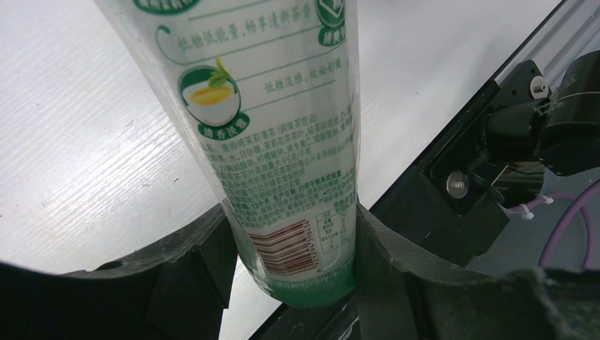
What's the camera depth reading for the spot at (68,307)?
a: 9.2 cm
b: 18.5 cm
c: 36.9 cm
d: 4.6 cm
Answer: d
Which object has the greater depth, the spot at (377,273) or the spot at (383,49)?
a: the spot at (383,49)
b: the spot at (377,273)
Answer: a
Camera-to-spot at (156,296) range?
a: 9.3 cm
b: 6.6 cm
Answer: b
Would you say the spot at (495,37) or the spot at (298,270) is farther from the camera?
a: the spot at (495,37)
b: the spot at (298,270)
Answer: a
